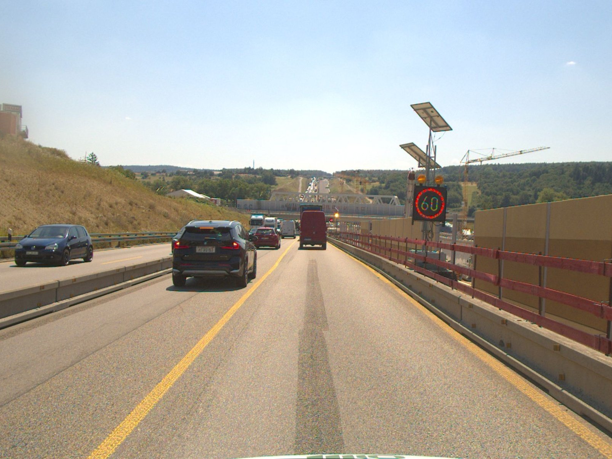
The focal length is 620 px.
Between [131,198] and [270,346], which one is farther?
[131,198]

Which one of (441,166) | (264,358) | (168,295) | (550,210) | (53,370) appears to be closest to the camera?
(53,370)

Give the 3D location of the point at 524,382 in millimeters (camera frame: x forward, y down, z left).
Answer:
(6190, 1471, -2206)

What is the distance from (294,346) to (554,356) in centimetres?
327

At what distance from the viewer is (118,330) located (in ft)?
29.7

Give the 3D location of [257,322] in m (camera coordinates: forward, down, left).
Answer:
(9.84, 1.40, 0.76)

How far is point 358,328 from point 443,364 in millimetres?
2555

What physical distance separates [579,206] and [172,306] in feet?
45.6

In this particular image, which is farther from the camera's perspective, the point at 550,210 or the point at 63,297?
the point at 550,210

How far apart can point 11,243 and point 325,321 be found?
68.2 ft

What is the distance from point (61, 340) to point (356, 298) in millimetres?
6729

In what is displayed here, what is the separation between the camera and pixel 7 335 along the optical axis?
8.56 m

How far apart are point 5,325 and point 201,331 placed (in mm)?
2858

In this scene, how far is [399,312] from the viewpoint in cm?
1124

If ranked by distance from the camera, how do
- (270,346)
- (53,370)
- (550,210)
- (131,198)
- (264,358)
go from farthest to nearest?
(131,198)
(550,210)
(270,346)
(264,358)
(53,370)

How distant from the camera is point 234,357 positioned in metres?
7.22

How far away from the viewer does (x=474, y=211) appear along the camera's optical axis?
31835mm

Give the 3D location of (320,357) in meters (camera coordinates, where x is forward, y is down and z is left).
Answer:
(7.18, 1.42, -0.17)

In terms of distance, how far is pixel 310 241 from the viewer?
1709 inches

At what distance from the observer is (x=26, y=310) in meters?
9.91

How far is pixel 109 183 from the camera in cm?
7711

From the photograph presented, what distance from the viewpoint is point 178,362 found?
7.01 meters

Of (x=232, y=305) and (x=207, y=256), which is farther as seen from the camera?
(x=207, y=256)
